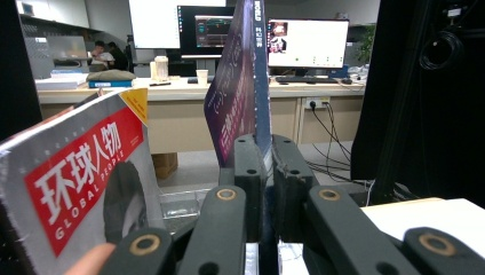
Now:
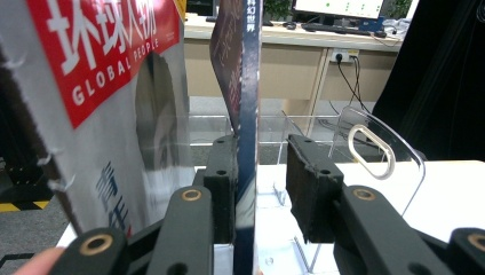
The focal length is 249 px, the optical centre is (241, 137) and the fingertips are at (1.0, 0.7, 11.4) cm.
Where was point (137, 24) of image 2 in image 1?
[104, 151]
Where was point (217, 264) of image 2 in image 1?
out of view
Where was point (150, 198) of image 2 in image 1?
out of view
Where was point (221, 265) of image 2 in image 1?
out of view
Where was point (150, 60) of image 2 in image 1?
[116, 170]
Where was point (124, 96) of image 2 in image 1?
[93, 213]
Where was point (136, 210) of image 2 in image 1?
out of view
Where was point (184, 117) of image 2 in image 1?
[154, 196]
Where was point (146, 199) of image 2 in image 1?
out of view
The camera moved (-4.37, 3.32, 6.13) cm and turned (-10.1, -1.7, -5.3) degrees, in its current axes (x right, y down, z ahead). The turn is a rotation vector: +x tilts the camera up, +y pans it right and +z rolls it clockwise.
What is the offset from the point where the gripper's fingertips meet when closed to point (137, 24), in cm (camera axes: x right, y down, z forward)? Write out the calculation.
Same point in image 1: (104, 151)
Lens distortion: small
Corrected for the turn = (104, 151) rotated by (10.1, 1.7, 5.3) degrees = (113, 95)
Parallax in y = 95 − 24 = 71 px
Pixels from centre = 95 − 137 = -42 px
Depth = (focal length × move down − pixels from centre × move ahead) ÷ parallax = (249 × 3.32 − (-42) × 6.13) ÷ 71 = (826.68 − (-257.46)) ÷ 71 = 1084.14 ÷ 71 = 15.3 cm
Right of the camera = (x − centre x) × depth ÷ focal length = (137 − 241) × 15.3 ÷ 249 = -6.4 cm
Down from the camera = (y − centre y) × depth ÷ focal length = (24 − 137) × 15.3 ÷ 249 = -6.9 cm
From the fingertips = (right, down, depth) − fingertips = (-6.4, -6.9, 15.3) − (1.0, 0.7, 11.4) = (-7.4, -7.6, 3.9) cm
Between the fingers? no
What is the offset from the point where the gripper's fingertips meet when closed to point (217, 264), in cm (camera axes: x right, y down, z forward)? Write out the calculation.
Same point in image 1: out of view, so can't triangulate
Depth by eye ≈ 26.4 cm
Right of the camera = (x − centre x) × depth ÷ focal length = (217 − 241) × 26.4 ÷ 249 = -2.5 cm
Down from the camera = (y − centre y) × depth ÷ focal length = (264 − 137) × 26.4 ÷ 249 = 13.5 cm
From the fingertips = (right, down, depth) − fingertips = (-2.5, 13.5, 26.4) − (1.0, 0.7, 11.4) = (-3.5, 12.8, 15.0) cm
Between the fingers? no
